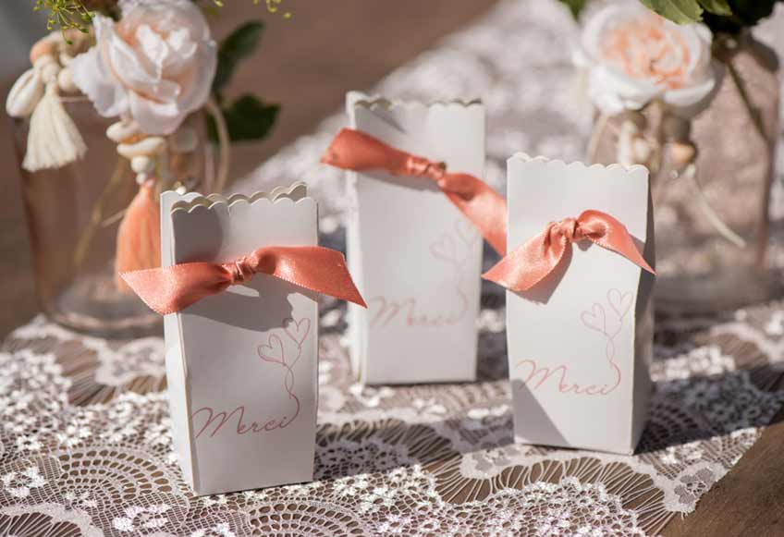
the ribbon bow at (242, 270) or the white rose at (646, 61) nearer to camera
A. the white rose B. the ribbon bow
B
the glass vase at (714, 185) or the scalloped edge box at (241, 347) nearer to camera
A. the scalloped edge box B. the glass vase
A
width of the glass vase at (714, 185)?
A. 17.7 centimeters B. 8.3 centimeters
B
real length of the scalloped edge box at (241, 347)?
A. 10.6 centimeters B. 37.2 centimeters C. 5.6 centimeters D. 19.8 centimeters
A
